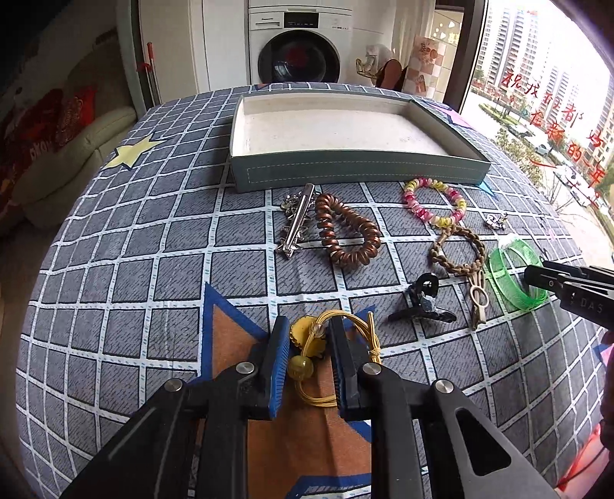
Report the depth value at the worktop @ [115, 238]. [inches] 6.4 inches
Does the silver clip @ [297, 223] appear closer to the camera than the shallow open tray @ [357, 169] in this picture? Yes
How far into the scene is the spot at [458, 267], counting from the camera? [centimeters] 14.7 centimeters
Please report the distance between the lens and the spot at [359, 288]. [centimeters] 14.6 centimeters
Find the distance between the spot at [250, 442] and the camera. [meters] 0.091 meters
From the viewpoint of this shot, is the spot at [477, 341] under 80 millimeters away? No
